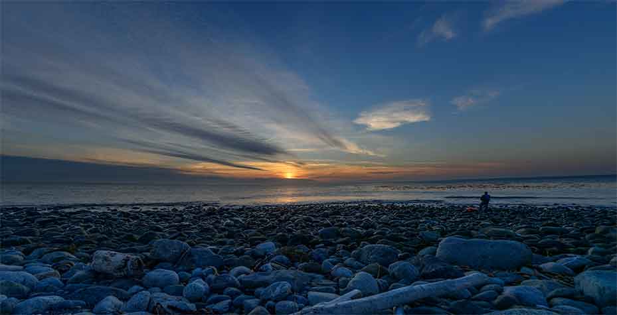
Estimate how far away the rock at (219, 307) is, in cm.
380.3
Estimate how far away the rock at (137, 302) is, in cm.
374.0
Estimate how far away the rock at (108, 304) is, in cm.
369.4
